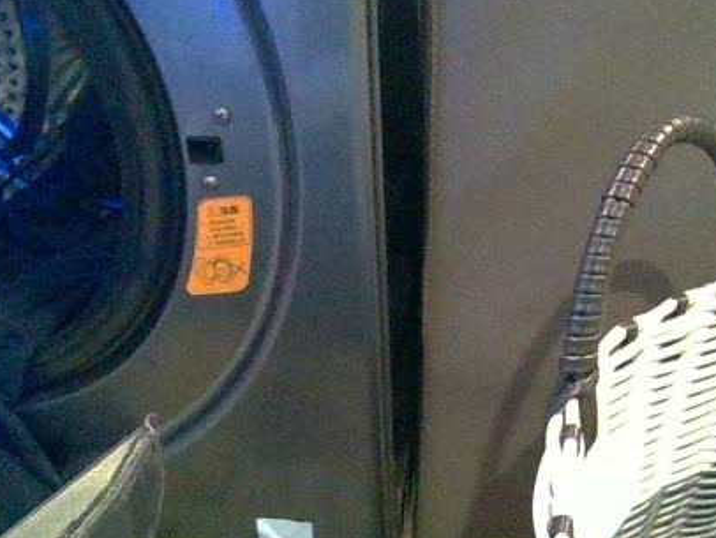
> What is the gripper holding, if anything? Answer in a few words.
Nothing that can be seen
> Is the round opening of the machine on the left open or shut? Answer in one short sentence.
The round opening is open.
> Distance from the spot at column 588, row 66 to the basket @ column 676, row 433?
18.4 cm.
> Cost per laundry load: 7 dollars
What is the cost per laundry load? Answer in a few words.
7 dollars
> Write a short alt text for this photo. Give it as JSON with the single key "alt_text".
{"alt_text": "A grey front-loading laundry machine with dark fabric inside, next to a white woven basket with a dark handle."}
